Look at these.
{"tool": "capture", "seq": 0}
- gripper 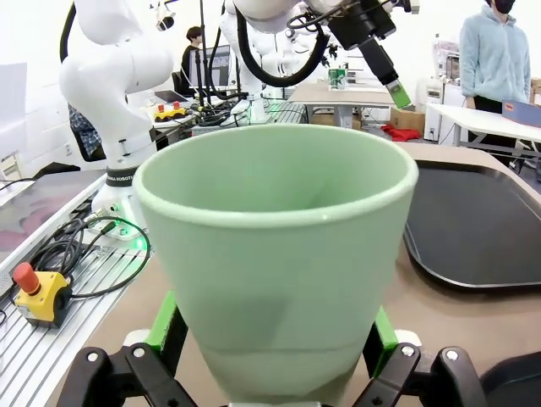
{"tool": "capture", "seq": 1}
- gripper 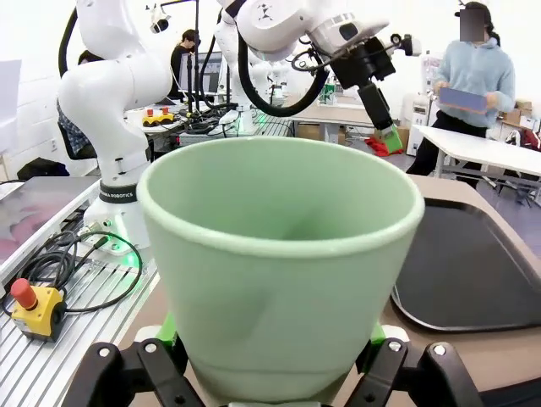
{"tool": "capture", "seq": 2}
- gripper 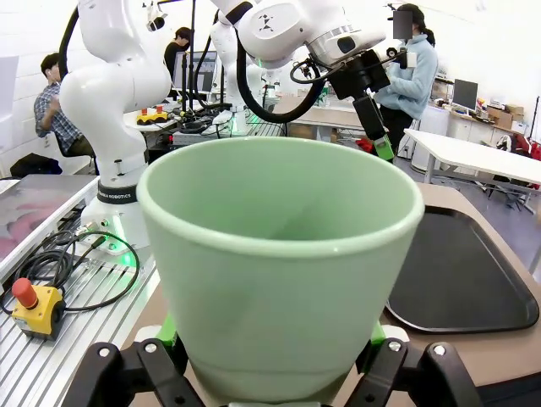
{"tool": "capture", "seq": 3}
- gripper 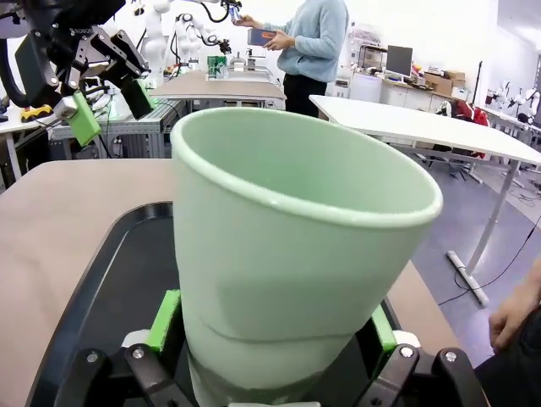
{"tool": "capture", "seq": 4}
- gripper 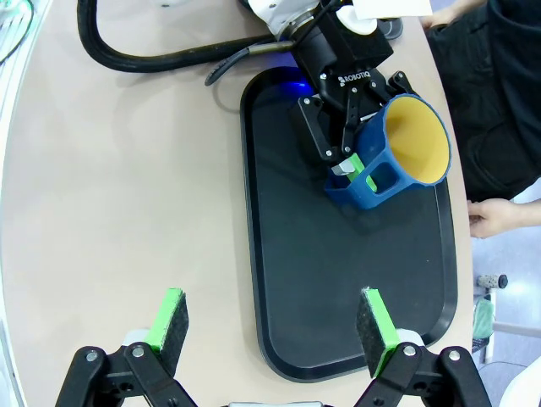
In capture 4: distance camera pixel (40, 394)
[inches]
8.6 inches
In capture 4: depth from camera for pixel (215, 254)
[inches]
11.5 inches
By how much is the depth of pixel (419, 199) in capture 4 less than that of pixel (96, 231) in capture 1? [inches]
8.4 inches
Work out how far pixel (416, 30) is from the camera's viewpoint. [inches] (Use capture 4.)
16.5 inches
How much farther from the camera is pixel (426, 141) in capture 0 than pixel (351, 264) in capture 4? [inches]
137.9 inches
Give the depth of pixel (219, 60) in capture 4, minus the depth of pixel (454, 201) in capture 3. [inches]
-87.3 inches
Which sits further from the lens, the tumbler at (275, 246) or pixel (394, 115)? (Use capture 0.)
Pixel (394, 115)
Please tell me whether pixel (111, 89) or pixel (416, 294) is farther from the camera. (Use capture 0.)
Pixel (111, 89)
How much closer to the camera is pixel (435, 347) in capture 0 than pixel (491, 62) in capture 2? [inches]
124.1 inches
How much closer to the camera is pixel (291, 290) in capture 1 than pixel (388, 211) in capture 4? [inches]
11.2 inches
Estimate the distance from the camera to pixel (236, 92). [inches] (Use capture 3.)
49.9 inches
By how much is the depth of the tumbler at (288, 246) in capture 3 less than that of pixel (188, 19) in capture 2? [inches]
124.0 inches
